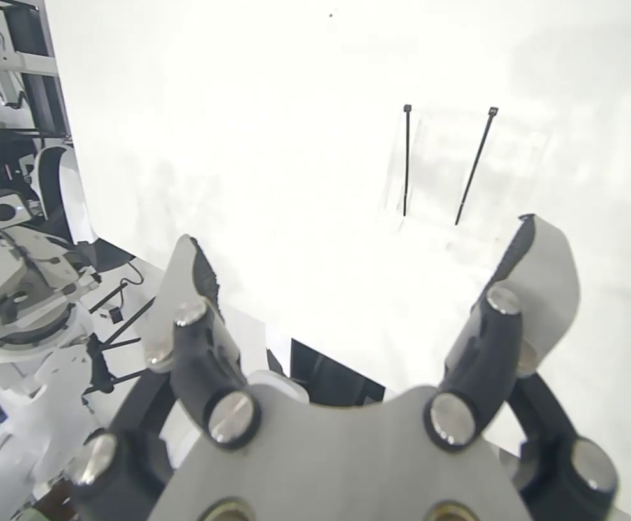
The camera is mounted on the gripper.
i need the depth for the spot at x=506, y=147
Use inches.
6.8 inches

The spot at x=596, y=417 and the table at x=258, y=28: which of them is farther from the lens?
The table at x=258, y=28

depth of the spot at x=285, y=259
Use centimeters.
37.1 centimeters

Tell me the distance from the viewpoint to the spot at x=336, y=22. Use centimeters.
20.8 centimeters

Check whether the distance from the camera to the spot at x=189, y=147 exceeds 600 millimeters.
No

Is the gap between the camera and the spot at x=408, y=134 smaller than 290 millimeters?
Yes

